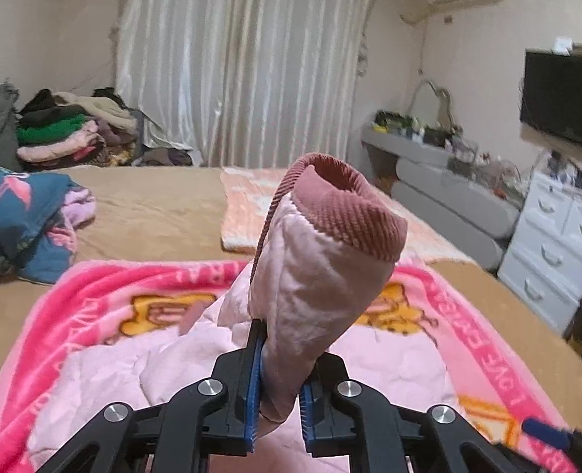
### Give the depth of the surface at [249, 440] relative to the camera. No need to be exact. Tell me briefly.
In camera coordinates, the surface at [249, 440] has a depth of 2in.

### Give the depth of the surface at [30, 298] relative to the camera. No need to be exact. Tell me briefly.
In camera coordinates, the surface at [30, 298] has a depth of 19in.

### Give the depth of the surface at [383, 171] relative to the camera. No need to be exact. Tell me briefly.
In camera coordinates, the surface at [383, 171] has a depth of 111in.

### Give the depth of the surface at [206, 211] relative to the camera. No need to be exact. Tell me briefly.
In camera coordinates, the surface at [206, 211] has a depth of 39in.

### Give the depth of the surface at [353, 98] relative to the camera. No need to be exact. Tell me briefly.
In camera coordinates, the surface at [353, 98] has a depth of 102in.

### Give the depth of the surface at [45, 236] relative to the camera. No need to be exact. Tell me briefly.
In camera coordinates, the surface at [45, 236] has a depth of 23in.

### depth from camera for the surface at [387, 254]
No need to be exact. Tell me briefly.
The camera sees the surface at [387, 254] at a depth of 3in.

